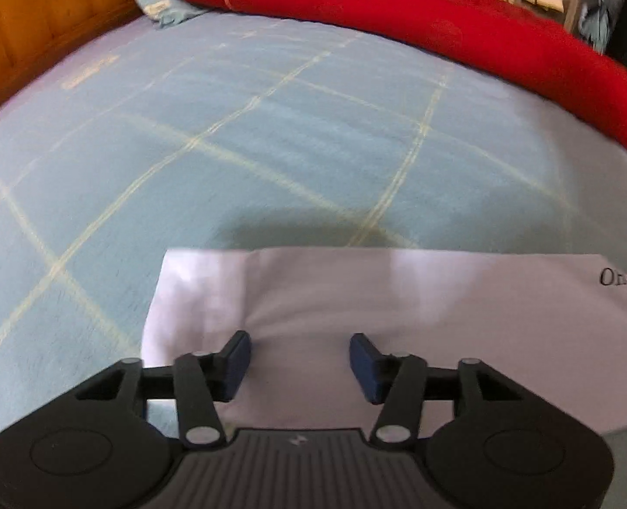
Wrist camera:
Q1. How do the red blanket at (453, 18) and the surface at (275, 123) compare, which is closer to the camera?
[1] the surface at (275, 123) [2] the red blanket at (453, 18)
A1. 1

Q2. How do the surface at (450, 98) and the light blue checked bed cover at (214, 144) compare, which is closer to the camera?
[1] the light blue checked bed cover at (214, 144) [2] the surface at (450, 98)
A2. 1

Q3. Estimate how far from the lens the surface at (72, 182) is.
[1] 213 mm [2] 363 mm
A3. 1

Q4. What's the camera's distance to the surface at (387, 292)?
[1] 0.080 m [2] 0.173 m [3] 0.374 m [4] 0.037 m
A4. 2

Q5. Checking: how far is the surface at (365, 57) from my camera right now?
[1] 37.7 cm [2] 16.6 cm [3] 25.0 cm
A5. 1

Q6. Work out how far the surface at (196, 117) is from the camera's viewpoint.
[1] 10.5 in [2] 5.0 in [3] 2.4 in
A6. 1

